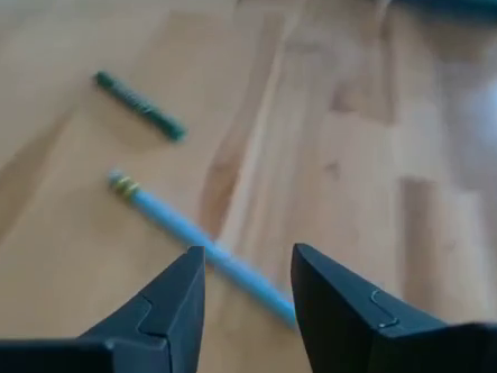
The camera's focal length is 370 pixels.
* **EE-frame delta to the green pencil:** Left by 5.4 cm, up by 3.2 cm, forward by 13.0 cm
